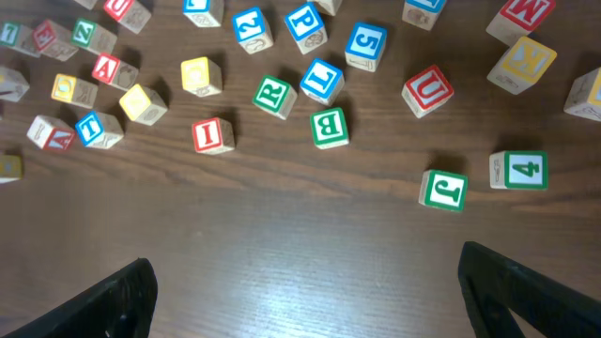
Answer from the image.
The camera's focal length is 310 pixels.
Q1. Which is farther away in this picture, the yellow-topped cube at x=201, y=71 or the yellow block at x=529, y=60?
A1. The yellow-topped cube.

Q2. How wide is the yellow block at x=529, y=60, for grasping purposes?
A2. Around 3.0 cm.

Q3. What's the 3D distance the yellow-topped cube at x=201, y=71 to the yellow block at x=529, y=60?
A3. Around 29.0 cm.

